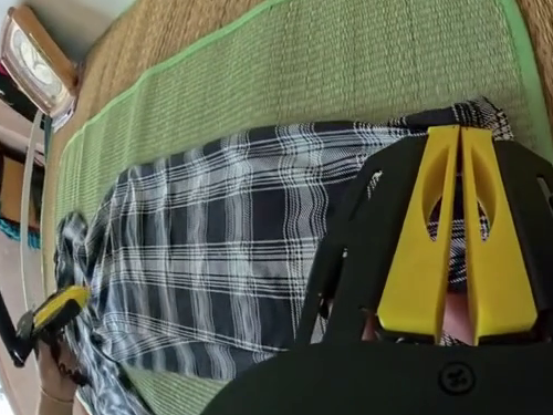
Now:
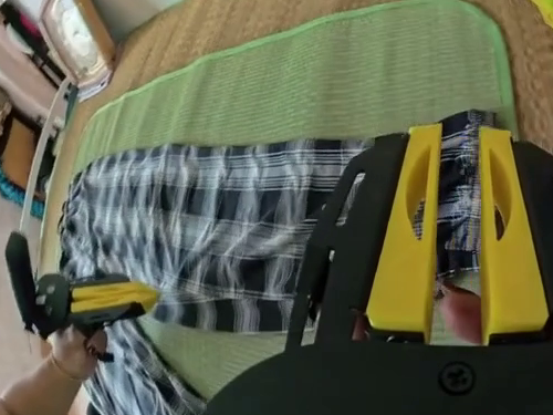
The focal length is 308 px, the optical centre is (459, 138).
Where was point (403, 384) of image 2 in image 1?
on the gripper
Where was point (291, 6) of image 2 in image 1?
out of view
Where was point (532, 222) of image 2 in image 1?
moved
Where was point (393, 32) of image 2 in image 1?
[357, 9]
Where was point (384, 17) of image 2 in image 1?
out of view
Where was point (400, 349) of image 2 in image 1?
on the gripper
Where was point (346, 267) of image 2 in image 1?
on the gripper
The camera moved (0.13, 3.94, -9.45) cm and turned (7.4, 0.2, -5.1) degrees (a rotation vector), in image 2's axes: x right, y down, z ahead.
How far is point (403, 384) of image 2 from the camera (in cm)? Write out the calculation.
Same point in image 1: it moves with the camera, so can't triangulate
Depth by eye: about 4.3 cm
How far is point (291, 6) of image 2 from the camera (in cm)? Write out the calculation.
Same point in image 1: out of view, so can't triangulate
Depth by eye: about 38.3 cm
